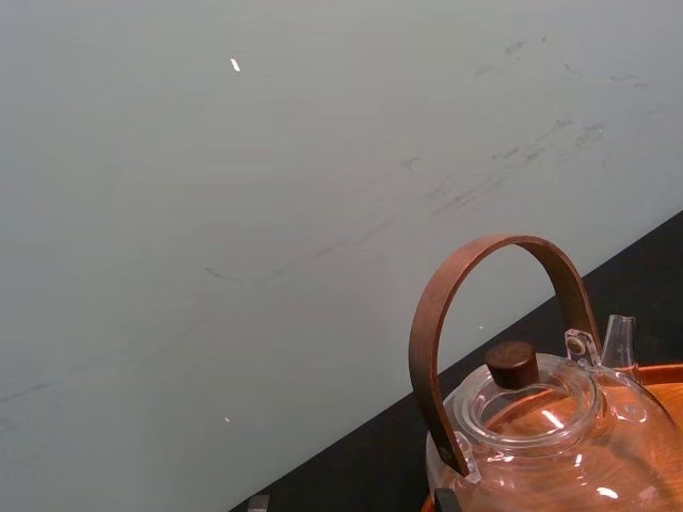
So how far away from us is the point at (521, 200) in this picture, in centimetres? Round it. The depth is 44 centimetres.
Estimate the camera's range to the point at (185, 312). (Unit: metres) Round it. 0.38 metres.
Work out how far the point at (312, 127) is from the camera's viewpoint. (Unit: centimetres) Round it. Approximately 37 centimetres.
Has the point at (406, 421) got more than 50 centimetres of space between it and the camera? No
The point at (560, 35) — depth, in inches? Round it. Around 16 inches.
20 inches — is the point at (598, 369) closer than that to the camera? Yes
